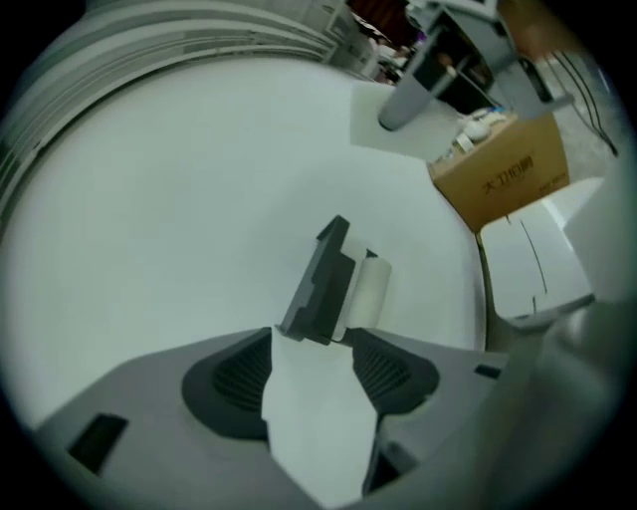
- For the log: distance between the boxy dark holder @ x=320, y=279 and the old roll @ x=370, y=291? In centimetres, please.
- 7.2 centimetres.
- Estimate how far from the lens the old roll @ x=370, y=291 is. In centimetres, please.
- 18.8 centimetres.
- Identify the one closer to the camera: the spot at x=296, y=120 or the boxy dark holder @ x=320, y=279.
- The boxy dark holder @ x=320, y=279.
